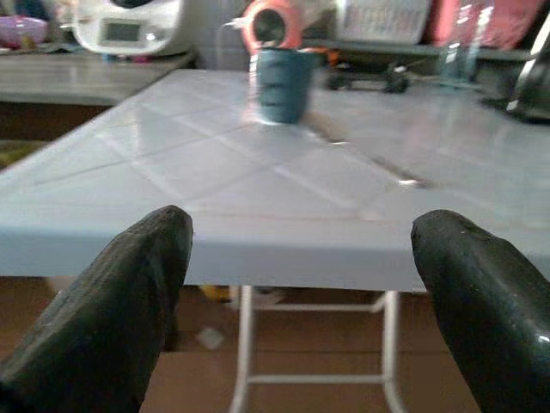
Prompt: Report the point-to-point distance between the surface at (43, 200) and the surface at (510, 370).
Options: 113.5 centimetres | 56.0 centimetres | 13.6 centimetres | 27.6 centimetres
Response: 27.6 centimetres

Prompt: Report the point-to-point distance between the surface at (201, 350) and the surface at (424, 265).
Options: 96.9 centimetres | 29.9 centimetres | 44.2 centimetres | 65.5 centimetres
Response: 96.9 centimetres

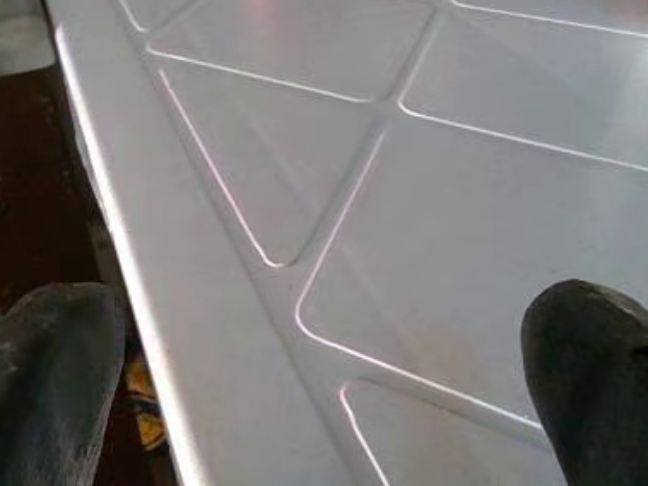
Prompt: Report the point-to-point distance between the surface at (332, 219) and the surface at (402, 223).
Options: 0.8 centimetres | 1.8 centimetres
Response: 1.8 centimetres

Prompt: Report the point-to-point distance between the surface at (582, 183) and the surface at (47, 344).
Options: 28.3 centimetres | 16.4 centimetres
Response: 16.4 centimetres

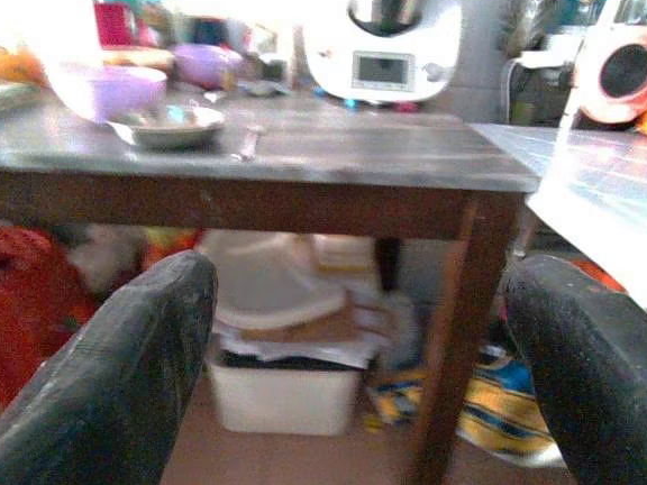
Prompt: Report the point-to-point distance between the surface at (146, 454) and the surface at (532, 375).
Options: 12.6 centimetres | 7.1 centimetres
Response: 7.1 centimetres

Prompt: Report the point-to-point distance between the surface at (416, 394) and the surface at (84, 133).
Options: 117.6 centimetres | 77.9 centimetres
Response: 77.9 centimetres

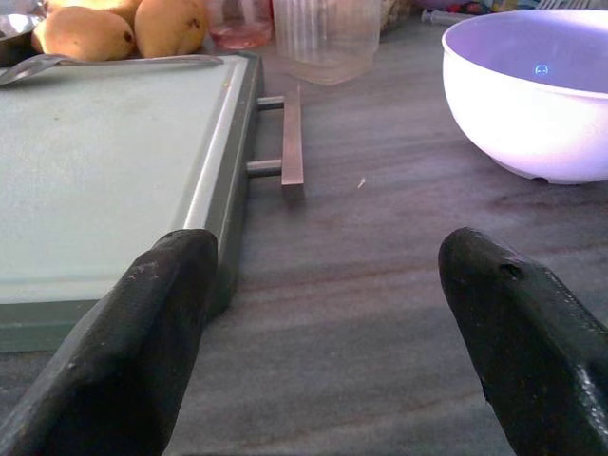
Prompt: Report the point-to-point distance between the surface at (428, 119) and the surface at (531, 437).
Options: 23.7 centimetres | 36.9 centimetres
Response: 23.7 centimetres

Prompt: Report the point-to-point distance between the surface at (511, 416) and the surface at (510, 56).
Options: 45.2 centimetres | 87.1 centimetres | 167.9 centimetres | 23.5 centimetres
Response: 23.5 centimetres

